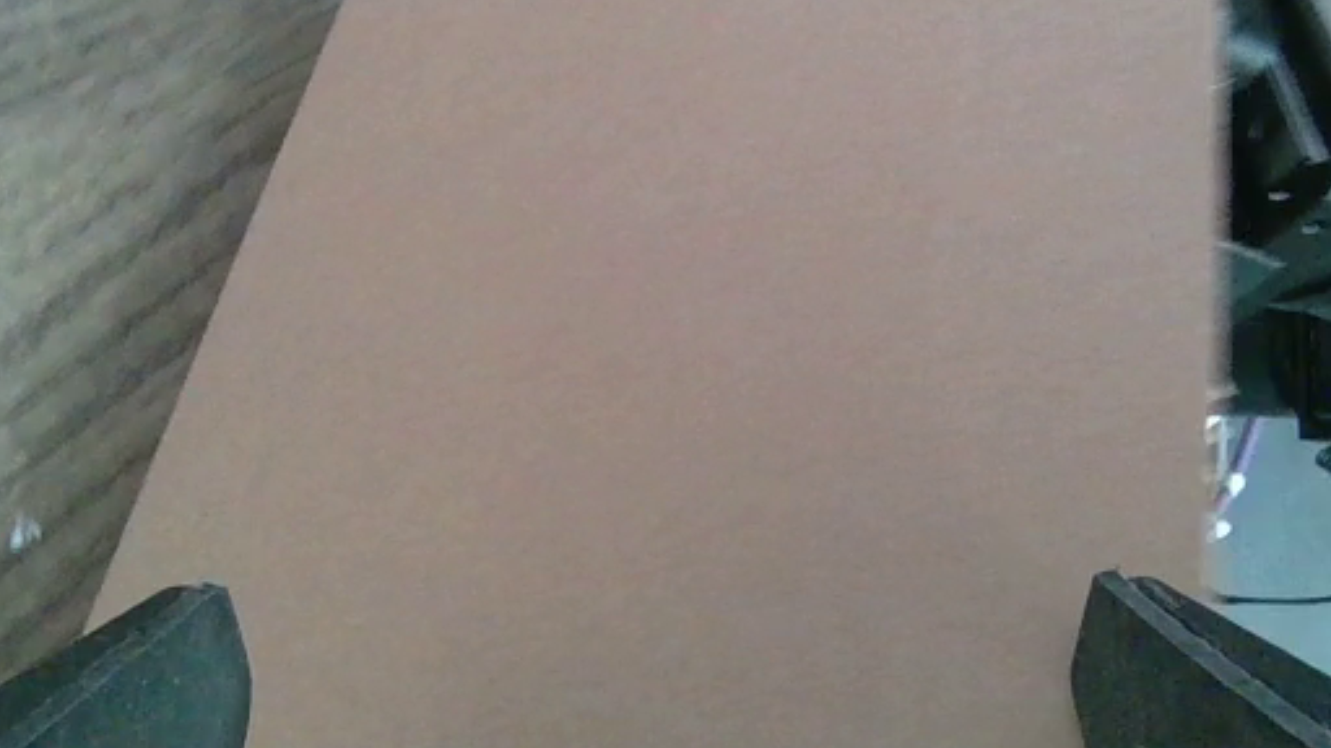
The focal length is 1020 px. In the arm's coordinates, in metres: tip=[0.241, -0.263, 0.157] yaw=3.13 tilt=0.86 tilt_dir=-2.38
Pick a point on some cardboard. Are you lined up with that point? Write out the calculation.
Cardboard: pixel (692, 385)
Going straight down, the gripper lands at: (404, 572)
Error right in the picture ≈ 0.023 m
Error up in the picture ≈ 0.024 m
Picture right, in the arm's axes = (cos(yaw), sin(yaw)) = (cos(3.13), sin(3.13)) = (-1.000, 0.012)
Picture up, in the arm's axes = (-sin(yaw), cos(yaw)) = (-0.012, -1.000)
Move = error right · picture right + error up · picture up = 0.023 · (-1.000, 0.012) + 0.024 · (-0.012, -1.000) = (-0.023, -0.024) m
Goal = tip + move = (0.241, -0.263) + (-0.023, -0.024) = (0.218, -0.287) m
Distance to move = √((-0.023)² + (-0.024)²) = 0.033 m
Lined up (within 0.02 m)? 0.033 ≥ 0.02, so no
